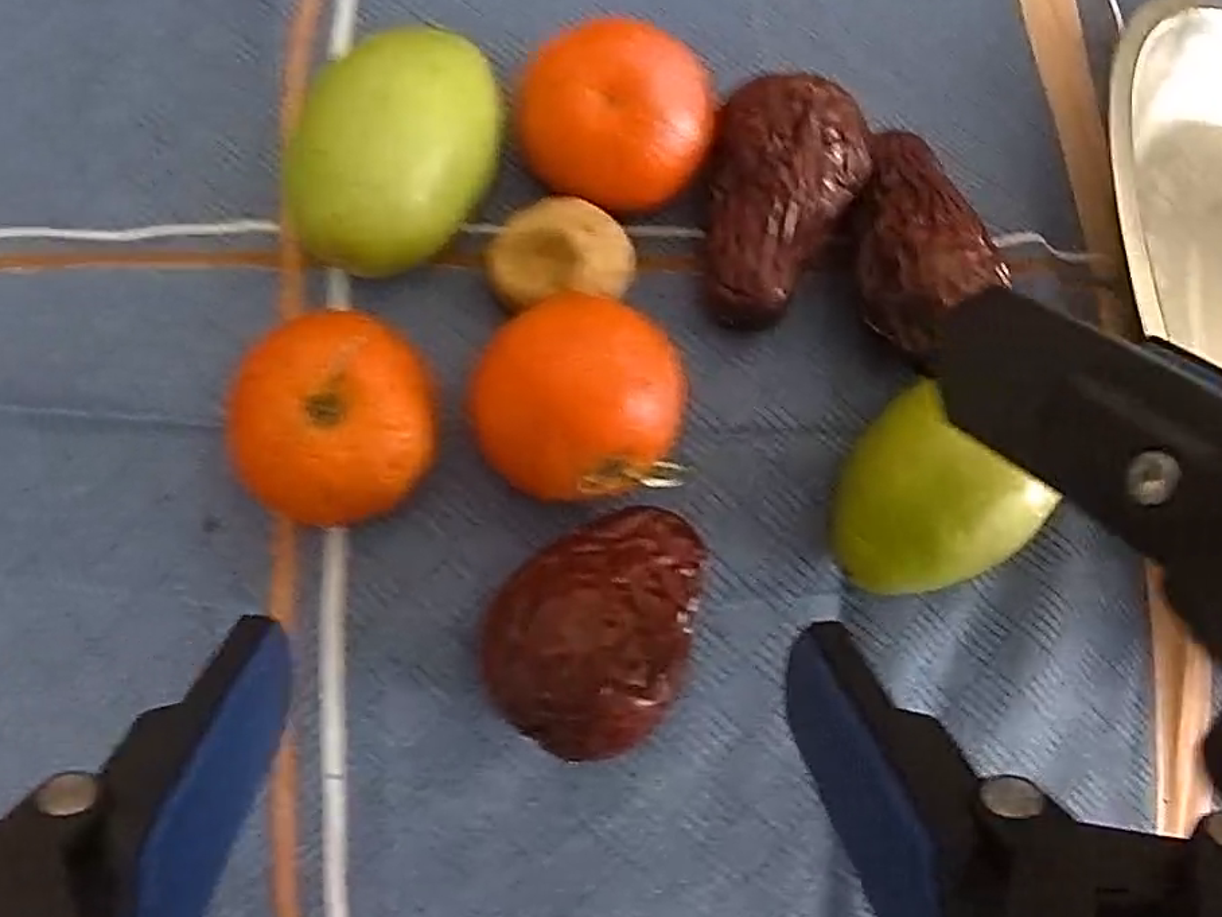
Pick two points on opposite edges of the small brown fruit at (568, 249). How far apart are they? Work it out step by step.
Real span ≈ 2.8 cm
Edges: (483, 260), (632, 241)
Span in pixels = sqrt((632 - 483)^2 + (260 - 241)^2) = 150 px
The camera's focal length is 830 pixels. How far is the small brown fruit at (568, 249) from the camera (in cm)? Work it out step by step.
Distance from the camera = focal length * real span / span in pixels = 830 * 2.8 / 150 = 15.5 cm
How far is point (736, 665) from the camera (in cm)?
14.7
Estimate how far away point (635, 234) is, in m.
0.17
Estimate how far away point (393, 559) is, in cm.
14.8
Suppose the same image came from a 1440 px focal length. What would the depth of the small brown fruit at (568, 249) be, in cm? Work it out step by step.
Distance from the camera = focal length * real span / span in pixels = 1440 * 2.8 / 150 = 26.9 cm
